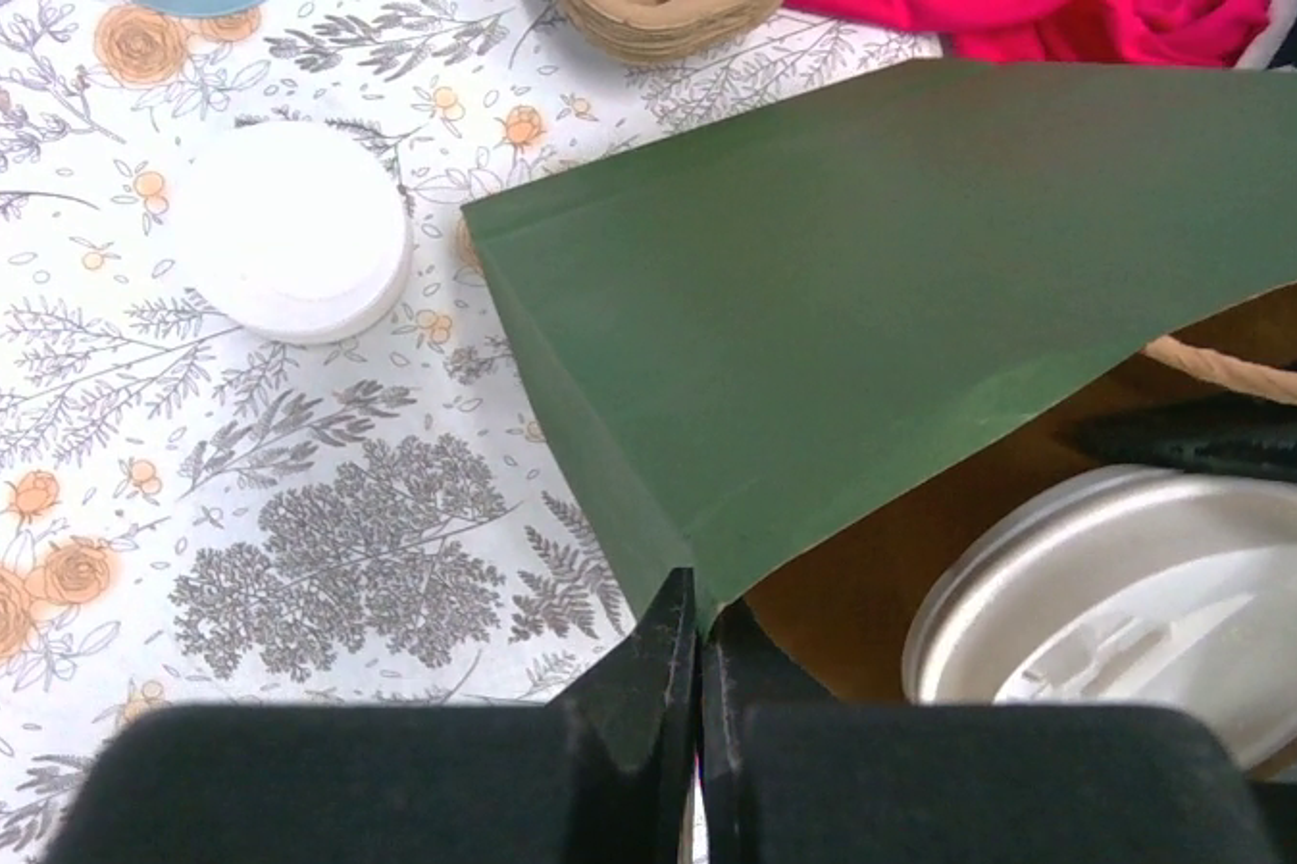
Tell me how wide the white lid @ 291,220 is.
about 9.4 centimeters
Say the depth of the white lid @ 291,220.
about 35.4 centimeters
